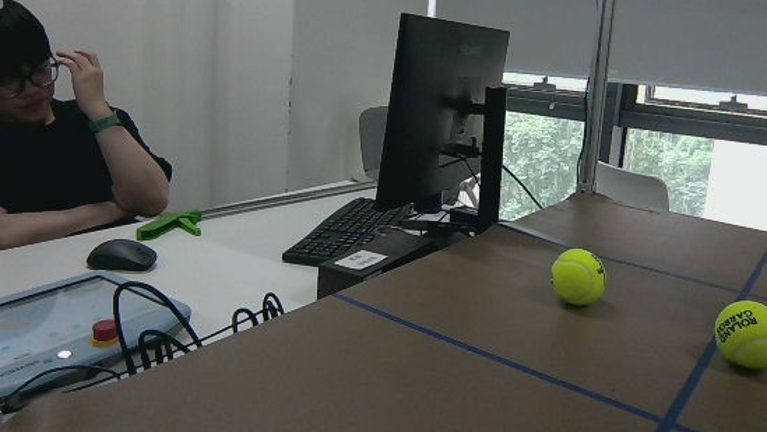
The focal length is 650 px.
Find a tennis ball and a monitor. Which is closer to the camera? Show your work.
Tennis ball: at (749, 332), depth: about 65.7 cm
Monitor: at (444, 122), depth: about 119.8 cm
Compare the depths: 65.7 < 119.8
Closer: tennis ball
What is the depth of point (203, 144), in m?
2.56
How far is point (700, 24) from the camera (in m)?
2.45
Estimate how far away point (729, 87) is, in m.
2.42
